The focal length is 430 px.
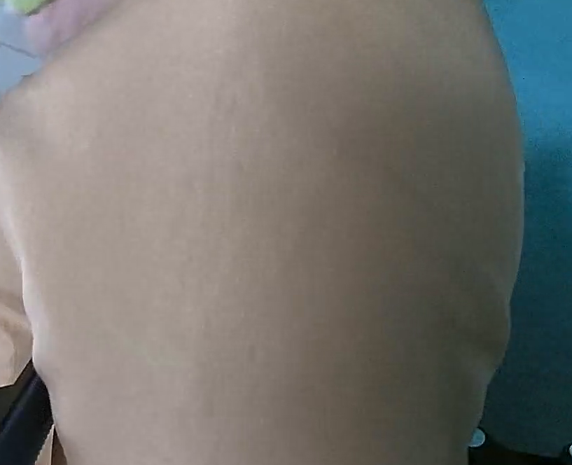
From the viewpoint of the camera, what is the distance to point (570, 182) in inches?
9.07

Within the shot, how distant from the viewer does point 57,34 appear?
0.688 metres

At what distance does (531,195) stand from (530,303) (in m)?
0.071

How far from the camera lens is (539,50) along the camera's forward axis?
267mm

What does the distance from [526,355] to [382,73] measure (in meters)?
0.220

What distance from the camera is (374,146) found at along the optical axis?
75 millimetres

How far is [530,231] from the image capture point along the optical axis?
0.815 feet

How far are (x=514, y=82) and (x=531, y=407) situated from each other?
22.6 cm

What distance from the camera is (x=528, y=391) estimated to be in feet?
0.699

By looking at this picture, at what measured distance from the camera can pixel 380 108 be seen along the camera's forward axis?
76mm

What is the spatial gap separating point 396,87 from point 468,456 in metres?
0.074

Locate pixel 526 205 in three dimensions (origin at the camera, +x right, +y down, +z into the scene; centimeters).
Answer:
(16.2, -1.8, 25.5)

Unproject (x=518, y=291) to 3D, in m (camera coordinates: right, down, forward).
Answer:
(0.149, 0.036, 0.243)

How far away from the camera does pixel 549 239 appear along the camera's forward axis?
9.25 inches

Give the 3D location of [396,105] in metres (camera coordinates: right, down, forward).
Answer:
(0.021, -0.023, 0.076)

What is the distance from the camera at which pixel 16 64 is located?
1.020 metres
